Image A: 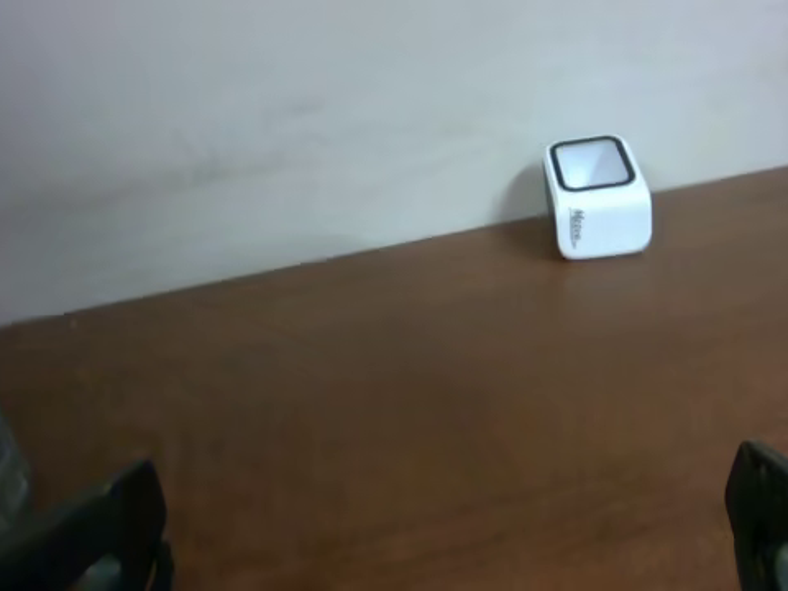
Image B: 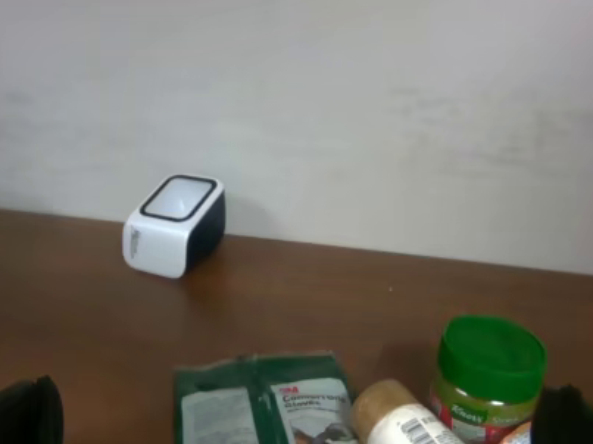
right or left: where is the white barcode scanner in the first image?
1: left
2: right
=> 2
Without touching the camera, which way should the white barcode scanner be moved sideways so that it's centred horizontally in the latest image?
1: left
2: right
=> 2
